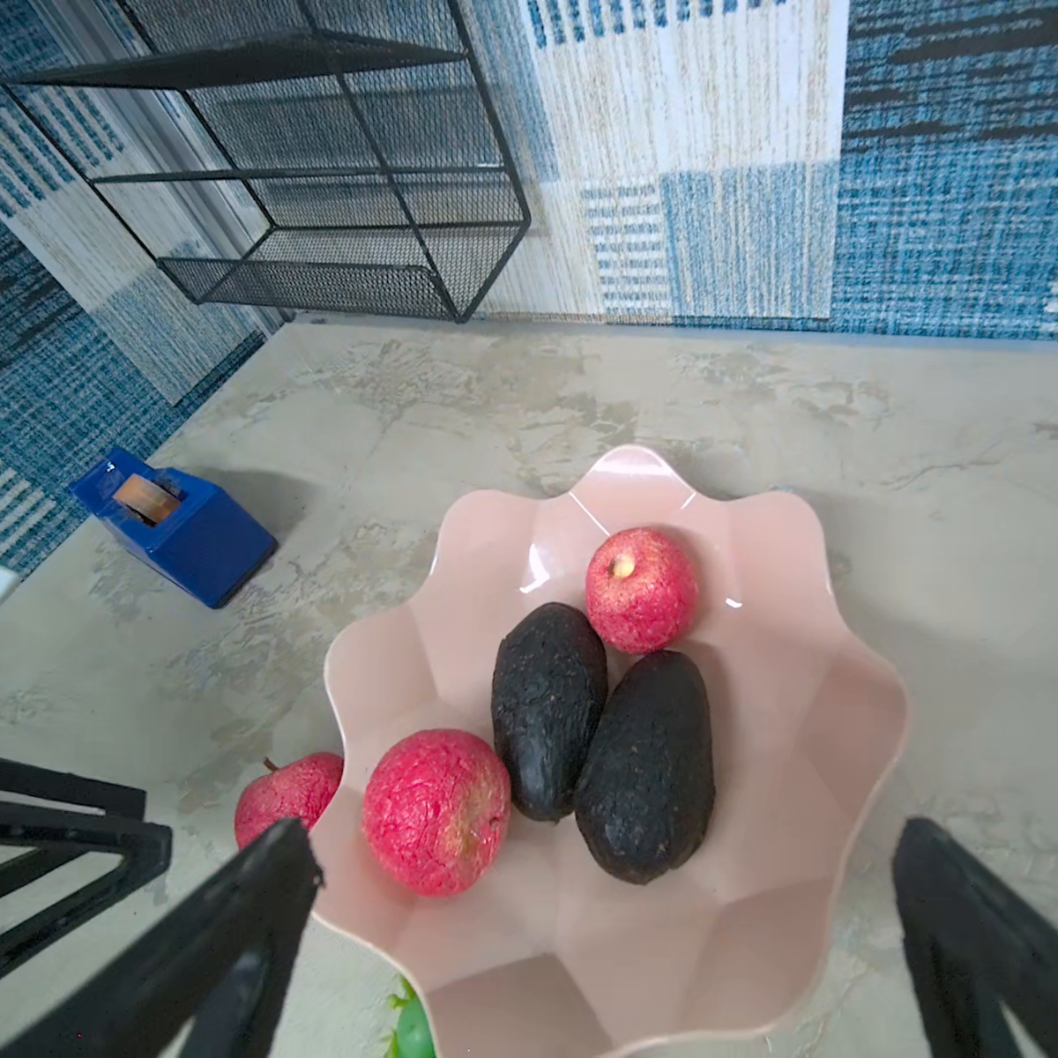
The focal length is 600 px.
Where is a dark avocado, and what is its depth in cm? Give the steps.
Location: (644, 787)
Endpoints: (590, 750), (713, 784)
Span in the image = √((713 − 590)² + (784 − 750)²) = 128 px
Physical span ≈ 5.1 cm
Distance from the camera = focal length × physical span / span in the image = 600 × 5.1 / 128 = 23.9 cm
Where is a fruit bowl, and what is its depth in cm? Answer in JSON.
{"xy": [562, 964], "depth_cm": 22.3}
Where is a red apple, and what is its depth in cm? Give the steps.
Location: (639, 585)
Endpoints: (586, 591), (697, 591)
Span in the image = 697 − 586 = 111 px
Physical span ≈ 5.2 cm
Distance from the camera = focal length × physical span / span in the image = 600 × 5.2 / 111 = 28.1 cm
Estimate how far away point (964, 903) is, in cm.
7.7
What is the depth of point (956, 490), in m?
0.341
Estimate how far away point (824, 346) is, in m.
0.441
